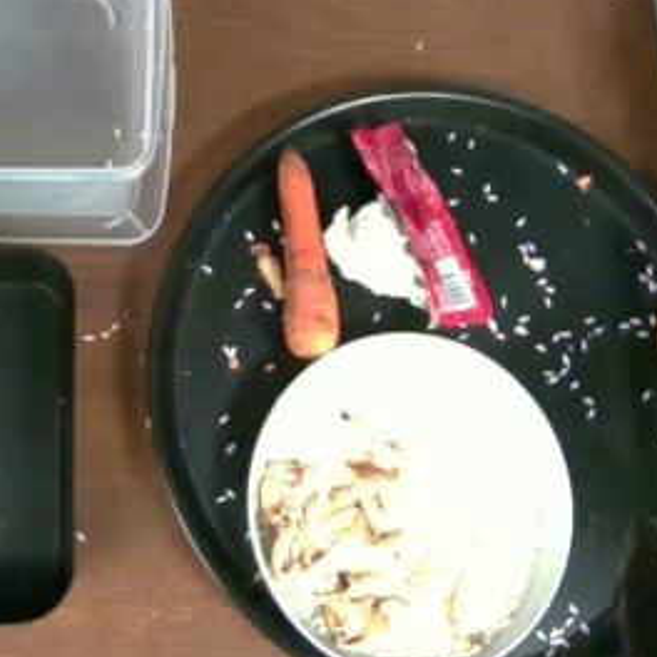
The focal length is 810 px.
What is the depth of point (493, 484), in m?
0.466
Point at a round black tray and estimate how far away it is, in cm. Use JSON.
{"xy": [655, 451], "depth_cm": 49.3}
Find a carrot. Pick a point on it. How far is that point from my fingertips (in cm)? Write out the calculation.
Where the fingertips would meet: pixel (224, 565), depth ≈ 9.5 cm
Carrot: pixel (312, 294), depth ≈ 45.5 cm
Forward = object depth - fingertip depth = 45.5 - 9.5 = 36.0 cm
Right of the fingertips ≈ 4.5 cm
Down from the fingertips ≈ -2.5 cm
Distance = sqrt(forward^2 + right^2 + down^2) = sqrt(36.0^2 + 4.5^2 + (-2.5)^2) = 36.4 cm
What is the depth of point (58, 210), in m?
0.439
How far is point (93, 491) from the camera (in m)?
0.442
